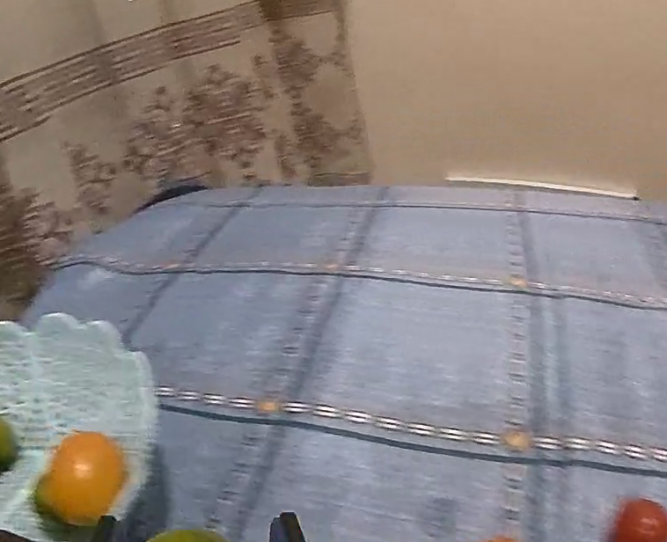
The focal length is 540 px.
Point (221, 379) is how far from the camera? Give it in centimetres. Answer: About 29.4 cm from the camera.
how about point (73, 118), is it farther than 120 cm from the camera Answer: No
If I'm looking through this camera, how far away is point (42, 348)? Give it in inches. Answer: Point (42, 348) sits about 10.9 in away.
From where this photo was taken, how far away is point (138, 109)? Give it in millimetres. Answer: Looks like 578 mm.
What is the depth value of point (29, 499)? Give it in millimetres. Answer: Close to 227 mm.
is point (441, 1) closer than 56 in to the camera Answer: Yes
